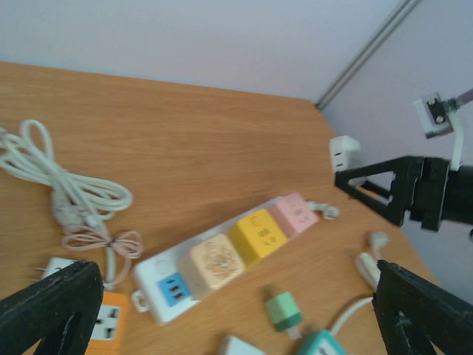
After rotating the image a quarter turn to the right, would the beige cube plug sit above or below the pink cube at pixel (291, 212)?
Above.
Would moving the beige cube plug leftward in the camera view bring it horizontally closer to the pink cube at pixel (291, 212)?
No.
